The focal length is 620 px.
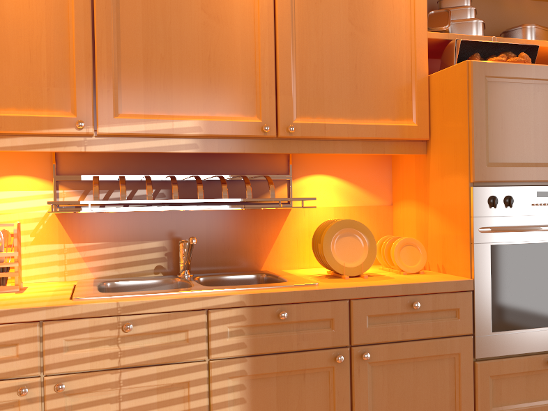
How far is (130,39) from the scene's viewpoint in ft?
6.65

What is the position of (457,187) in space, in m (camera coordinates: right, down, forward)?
(0.64, -0.06, 2.14)

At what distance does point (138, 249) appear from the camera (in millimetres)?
2344

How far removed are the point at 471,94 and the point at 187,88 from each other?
0.95 meters

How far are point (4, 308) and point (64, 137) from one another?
0.58 metres

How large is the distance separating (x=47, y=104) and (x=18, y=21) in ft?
0.86

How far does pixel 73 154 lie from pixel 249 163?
2.15 ft

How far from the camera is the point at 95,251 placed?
230 cm

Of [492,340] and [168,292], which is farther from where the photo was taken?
[492,340]

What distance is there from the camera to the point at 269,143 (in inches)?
85.6

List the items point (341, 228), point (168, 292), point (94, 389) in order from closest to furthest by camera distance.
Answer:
point (94, 389)
point (168, 292)
point (341, 228)

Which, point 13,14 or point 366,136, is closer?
point 13,14

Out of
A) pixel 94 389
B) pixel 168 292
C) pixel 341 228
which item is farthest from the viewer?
pixel 341 228

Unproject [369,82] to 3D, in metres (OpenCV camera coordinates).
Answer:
(0.35, -0.45, 2.25)

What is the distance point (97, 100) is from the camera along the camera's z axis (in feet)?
6.53

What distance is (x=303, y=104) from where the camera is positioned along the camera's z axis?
86.0 inches

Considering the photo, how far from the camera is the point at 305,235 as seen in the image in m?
2.52

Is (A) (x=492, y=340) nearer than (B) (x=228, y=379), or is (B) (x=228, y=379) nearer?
(B) (x=228, y=379)

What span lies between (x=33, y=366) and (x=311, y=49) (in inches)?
53.4

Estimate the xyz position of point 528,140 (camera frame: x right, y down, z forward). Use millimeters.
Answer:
(886, -228, 2123)

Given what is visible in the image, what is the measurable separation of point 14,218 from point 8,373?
2.37ft

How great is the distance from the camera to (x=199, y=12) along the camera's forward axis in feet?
6.85

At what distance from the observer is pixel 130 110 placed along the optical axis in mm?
2027
